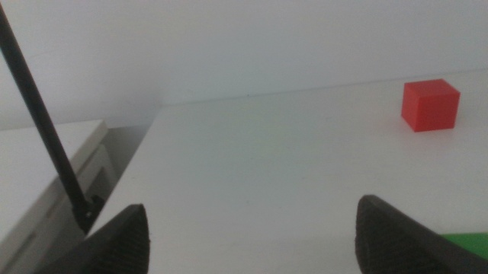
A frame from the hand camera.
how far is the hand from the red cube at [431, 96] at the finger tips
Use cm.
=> 41.9 centimetres
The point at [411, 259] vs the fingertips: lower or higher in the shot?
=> lower
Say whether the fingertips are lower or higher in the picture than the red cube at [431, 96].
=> lower
